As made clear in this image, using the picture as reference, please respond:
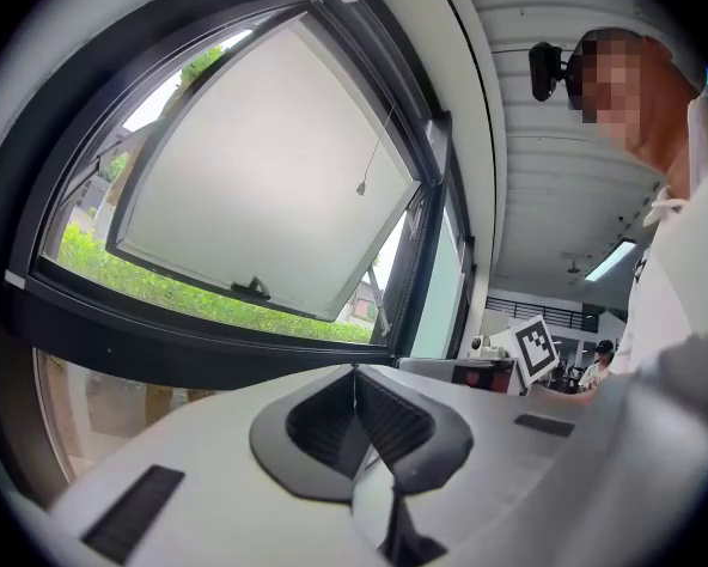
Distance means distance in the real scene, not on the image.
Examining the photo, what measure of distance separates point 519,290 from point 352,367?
5.20 metres

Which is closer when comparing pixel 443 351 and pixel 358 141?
pixel 358 141

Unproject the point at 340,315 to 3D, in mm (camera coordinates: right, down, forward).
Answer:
(-62, 143, 801)

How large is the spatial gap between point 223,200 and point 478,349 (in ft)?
2.00

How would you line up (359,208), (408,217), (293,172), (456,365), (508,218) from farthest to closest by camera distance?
(508,218)
(408,217)
(359,208)
(293,172)
(456,365)

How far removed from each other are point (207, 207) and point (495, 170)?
2028mm

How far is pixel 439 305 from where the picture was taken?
1420 mm

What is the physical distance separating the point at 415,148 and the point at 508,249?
116.01 inches

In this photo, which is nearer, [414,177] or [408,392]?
[408,392]

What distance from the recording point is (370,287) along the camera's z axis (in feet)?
2.55

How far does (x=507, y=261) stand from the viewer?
272.6cm

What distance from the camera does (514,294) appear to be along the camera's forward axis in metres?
3.52

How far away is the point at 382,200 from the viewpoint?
0.72 metres

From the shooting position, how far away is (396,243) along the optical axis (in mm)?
780

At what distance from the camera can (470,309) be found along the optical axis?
2789 millimetres

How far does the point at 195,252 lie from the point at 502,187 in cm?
227.2

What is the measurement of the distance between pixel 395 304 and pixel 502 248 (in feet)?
9.78

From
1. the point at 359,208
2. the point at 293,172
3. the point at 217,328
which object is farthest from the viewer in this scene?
the point at 359,208

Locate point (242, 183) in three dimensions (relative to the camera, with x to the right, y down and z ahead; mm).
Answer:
(-291, -259, 388)

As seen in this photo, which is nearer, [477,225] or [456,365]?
[456,365]

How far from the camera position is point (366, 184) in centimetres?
63.2

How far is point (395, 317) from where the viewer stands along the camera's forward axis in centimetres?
64.6

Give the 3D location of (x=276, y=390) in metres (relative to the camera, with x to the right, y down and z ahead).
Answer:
(-0.033, 0.047, 0.069)
